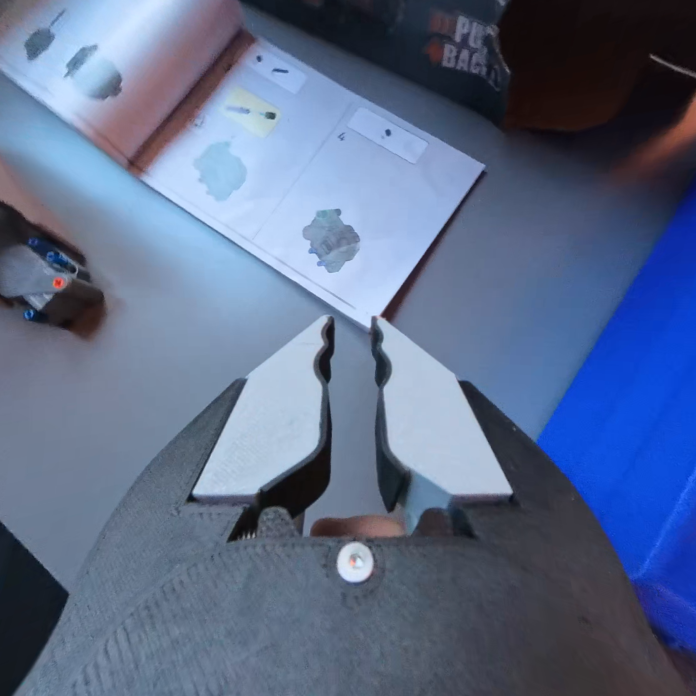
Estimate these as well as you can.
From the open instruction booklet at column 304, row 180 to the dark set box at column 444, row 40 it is 4.2 inches.
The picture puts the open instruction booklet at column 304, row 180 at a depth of 8.0 inches.
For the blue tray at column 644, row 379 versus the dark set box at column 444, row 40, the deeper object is the dark set box.
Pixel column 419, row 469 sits 2.7 inches from the camera.
